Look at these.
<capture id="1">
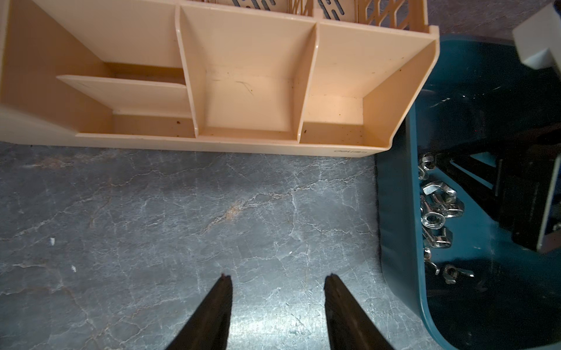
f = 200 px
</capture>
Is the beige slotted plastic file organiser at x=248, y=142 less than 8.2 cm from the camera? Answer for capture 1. No
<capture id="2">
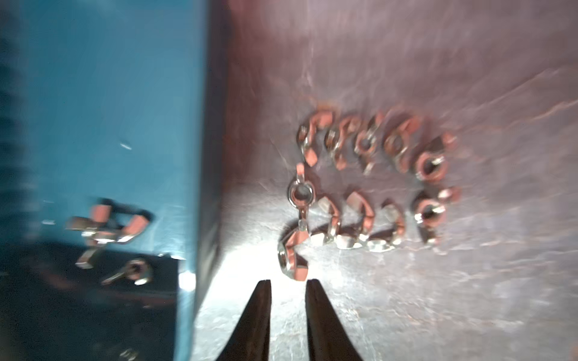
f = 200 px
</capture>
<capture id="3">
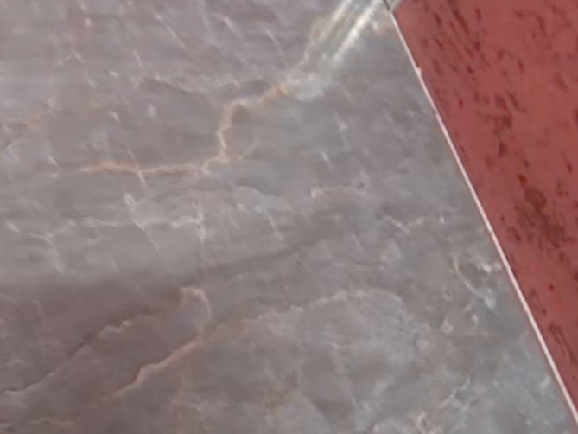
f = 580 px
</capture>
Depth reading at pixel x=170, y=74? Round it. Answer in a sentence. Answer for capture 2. Pixel x=170, y=74 lies at roughly 14 cm from the camera.
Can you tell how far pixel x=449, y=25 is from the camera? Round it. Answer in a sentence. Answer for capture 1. The camera sees pixel x=449, y=25 at a depth of 26 cm.
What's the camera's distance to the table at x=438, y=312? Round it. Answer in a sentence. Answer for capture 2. Relative to the camera, the table at x=438, y=312 sits at a depth of 15 cm.
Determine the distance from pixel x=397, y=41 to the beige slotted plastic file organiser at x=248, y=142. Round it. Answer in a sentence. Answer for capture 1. The Euclidean distance from pixel x=397, y=41 to the beige slotted plastic file organiser at x=248, y=142 measures 12 cm.
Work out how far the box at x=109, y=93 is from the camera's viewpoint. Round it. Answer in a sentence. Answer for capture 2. The box at x=109, y=93 appears at a camera distance of 14 cm.
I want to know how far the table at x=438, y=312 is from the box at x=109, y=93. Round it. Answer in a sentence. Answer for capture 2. Going straight from the table at x=438, y=312 to the box at x=109, y=93 covers 28 cm.
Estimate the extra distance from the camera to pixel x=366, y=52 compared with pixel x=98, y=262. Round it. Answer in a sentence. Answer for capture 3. Compared with pixel x=98, y=262, pixel x=366, y=52 is farther from the lens by 16 cm.
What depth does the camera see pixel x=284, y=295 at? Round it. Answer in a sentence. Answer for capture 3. By my estimate, pixel x=284, y=295 is 28 cm from the camera.
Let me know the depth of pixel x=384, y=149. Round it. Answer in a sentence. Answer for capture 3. The camera depth at pixel x=384, y=149 is 36 cm.
